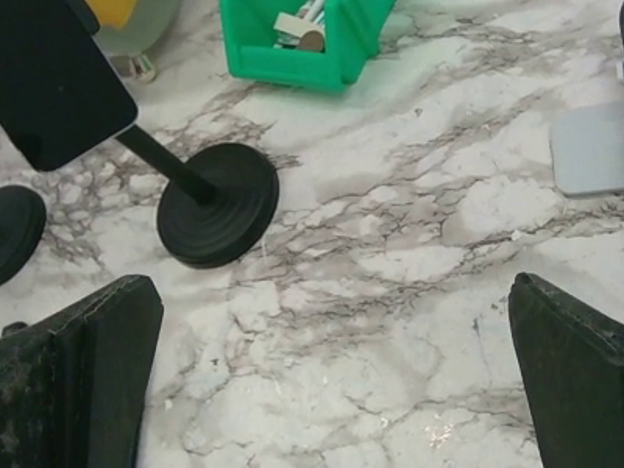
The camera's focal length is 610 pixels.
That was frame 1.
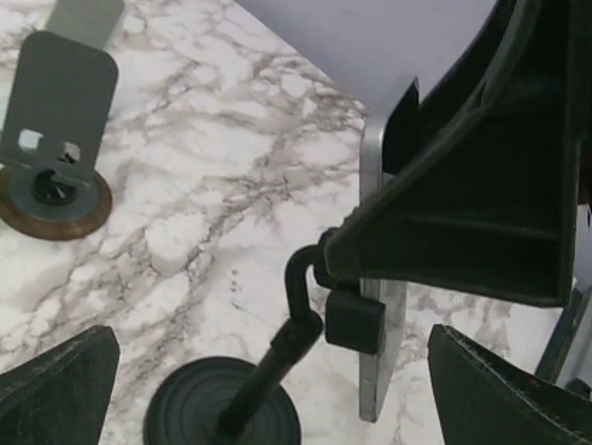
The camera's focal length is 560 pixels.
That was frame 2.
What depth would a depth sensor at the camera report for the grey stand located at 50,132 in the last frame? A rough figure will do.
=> ~0.41 meters.
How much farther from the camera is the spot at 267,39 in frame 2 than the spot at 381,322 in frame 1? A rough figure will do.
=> 0.38 meters.
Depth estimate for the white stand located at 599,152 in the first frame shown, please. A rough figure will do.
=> ~0.38 meters.
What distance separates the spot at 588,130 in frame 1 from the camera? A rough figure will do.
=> ~0.39 meters.
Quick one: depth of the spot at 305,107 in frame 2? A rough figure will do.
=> ~0.72 meters.
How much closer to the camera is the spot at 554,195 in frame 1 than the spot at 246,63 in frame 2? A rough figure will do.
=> 0.34 meters.
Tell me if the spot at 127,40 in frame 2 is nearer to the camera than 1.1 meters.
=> Yes.
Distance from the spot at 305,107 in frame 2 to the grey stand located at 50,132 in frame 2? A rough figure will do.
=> ~0.37 meters.
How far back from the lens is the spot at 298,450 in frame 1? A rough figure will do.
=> ~0.40 meters.
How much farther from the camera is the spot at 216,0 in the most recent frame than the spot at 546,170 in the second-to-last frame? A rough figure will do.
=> 0.41 meters.
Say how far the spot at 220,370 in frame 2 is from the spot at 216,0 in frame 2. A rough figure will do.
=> ~0.59 meters.
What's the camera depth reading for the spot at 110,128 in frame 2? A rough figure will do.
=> ~0.55 meters.
